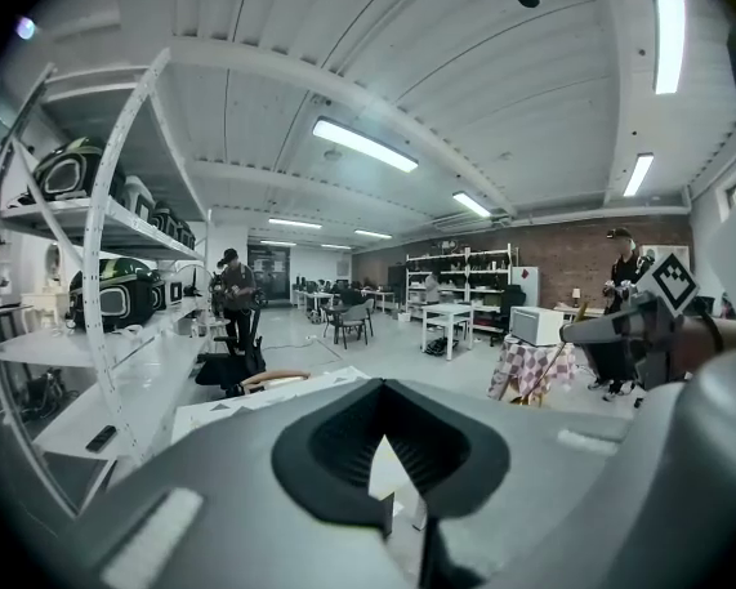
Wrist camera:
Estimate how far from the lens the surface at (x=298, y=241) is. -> 517 centimetres
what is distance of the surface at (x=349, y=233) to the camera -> 541 centimetres
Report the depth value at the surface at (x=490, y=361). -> 253 centimetres
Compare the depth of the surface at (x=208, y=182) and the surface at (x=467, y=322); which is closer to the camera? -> The surface at (x=208, y=182)
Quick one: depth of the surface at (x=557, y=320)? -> 110 centimetres
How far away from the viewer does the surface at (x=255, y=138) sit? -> 175 centimetres
